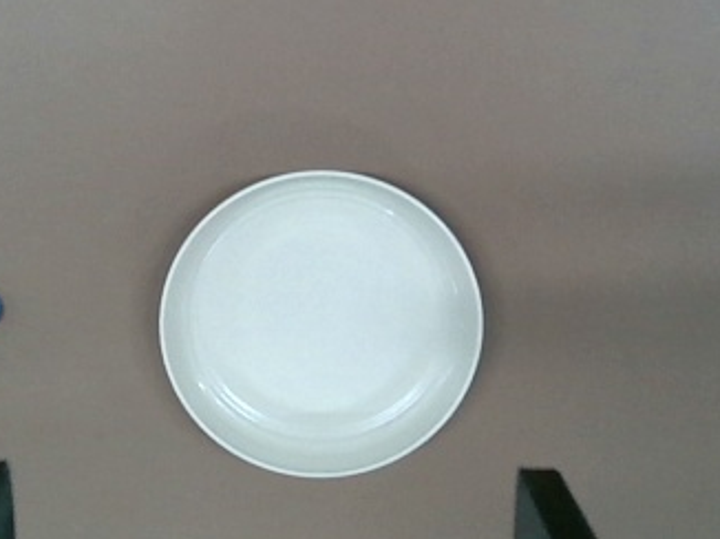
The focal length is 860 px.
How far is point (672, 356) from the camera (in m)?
0.552
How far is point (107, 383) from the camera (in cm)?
55.8
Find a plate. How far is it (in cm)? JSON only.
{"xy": [319, 303], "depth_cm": 54.2}
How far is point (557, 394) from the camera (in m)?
0.557
